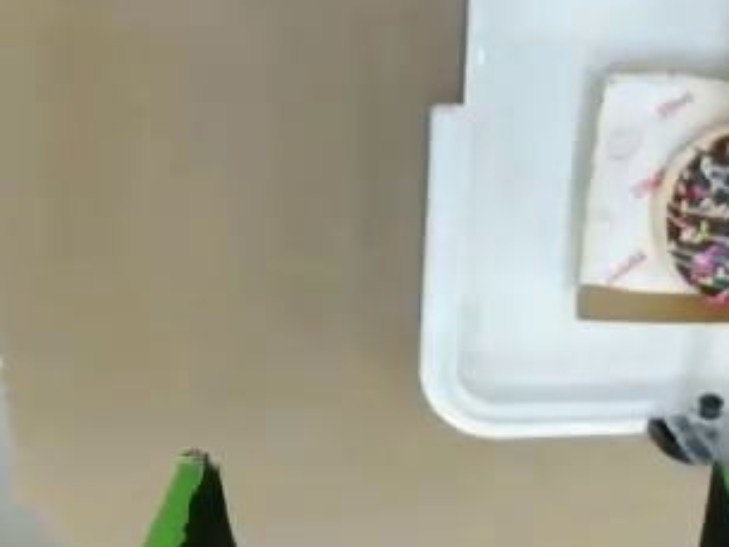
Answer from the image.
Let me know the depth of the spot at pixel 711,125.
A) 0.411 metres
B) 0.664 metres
A)
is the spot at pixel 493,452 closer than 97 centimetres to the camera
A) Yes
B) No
A)
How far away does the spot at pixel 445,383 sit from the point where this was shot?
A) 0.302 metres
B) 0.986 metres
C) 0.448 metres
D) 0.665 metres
C)
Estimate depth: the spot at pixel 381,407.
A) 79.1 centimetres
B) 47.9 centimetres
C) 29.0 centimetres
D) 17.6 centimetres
B)
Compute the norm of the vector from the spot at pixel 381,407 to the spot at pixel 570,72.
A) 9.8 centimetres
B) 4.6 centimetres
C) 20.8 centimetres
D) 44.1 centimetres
C)
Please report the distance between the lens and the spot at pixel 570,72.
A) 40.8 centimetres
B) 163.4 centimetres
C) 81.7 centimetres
A)
